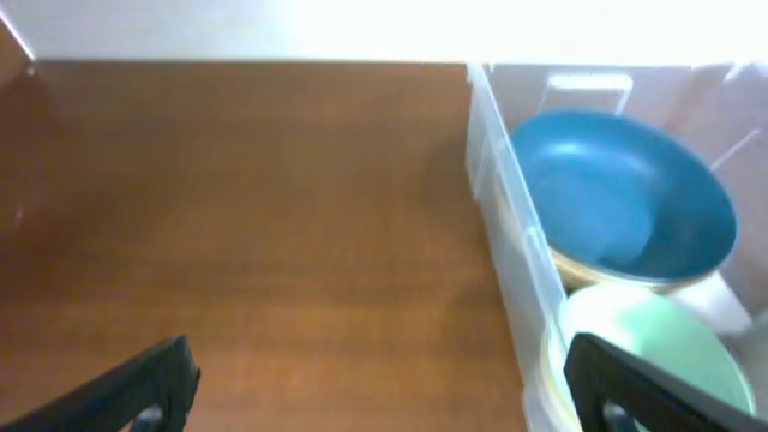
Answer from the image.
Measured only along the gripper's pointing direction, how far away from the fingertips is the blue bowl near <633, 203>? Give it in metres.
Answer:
0.292 metres
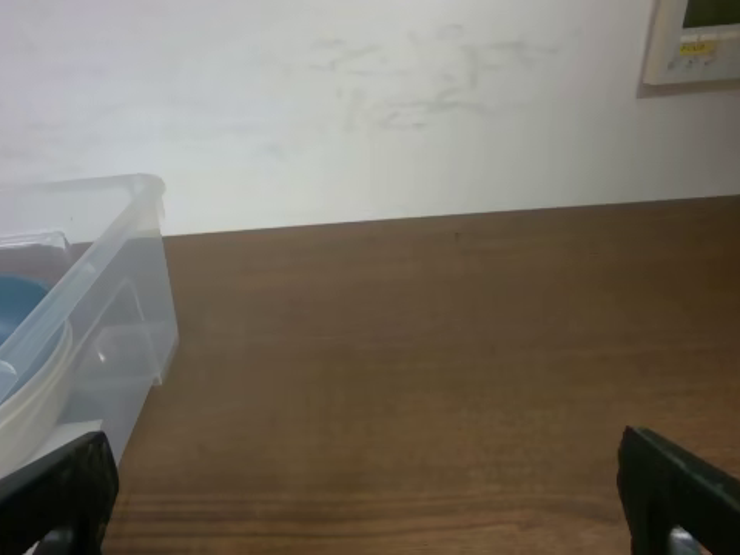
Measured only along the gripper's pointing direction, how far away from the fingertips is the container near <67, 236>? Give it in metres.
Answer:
0.302 metres
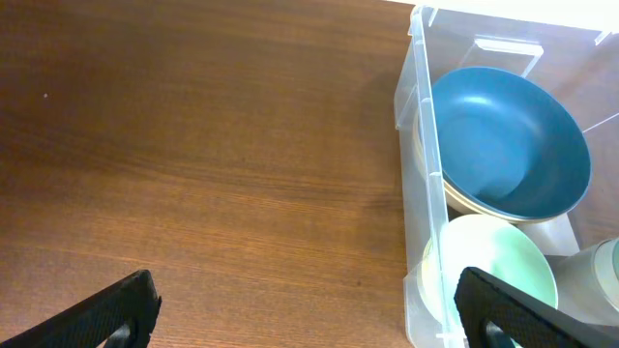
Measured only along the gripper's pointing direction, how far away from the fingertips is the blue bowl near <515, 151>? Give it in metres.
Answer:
0.316 metres
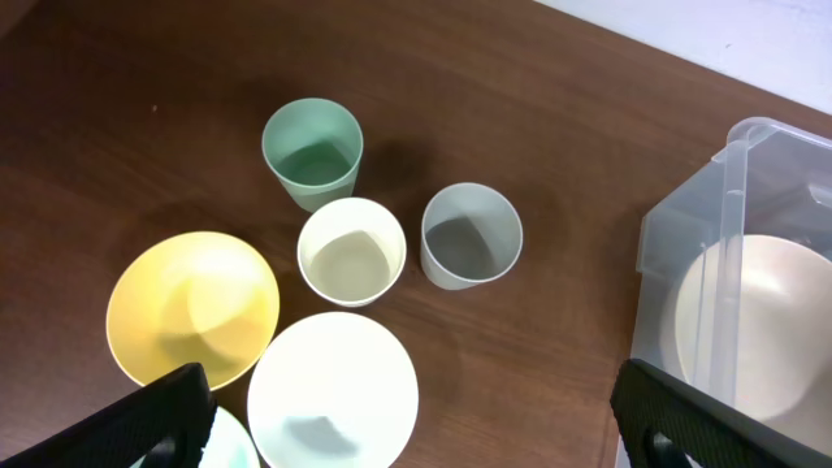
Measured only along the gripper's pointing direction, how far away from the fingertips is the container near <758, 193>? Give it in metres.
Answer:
0.270 metres
